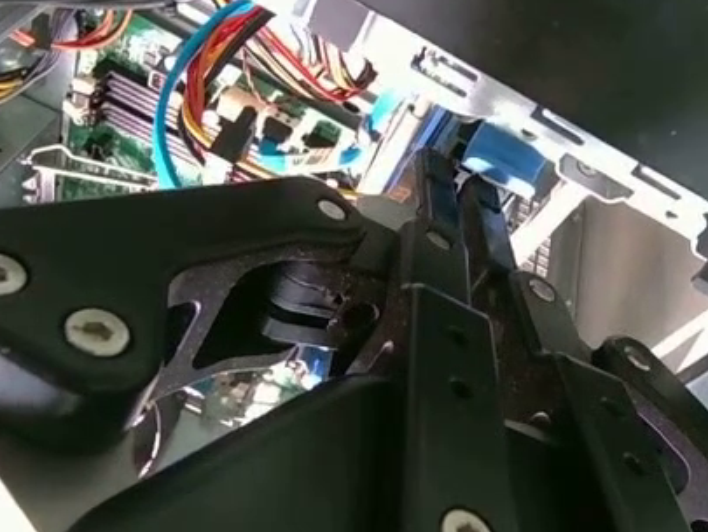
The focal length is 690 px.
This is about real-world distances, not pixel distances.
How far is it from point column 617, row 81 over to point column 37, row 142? 13.6 in
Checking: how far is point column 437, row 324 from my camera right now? 3.6 in
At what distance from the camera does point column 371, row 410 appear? 3.2 in
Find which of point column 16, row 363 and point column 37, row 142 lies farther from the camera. point column 37, row 142
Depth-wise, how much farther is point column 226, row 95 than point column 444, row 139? 6.9 in
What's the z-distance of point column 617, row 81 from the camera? 4.3 in
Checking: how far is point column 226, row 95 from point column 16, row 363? 11.1 in
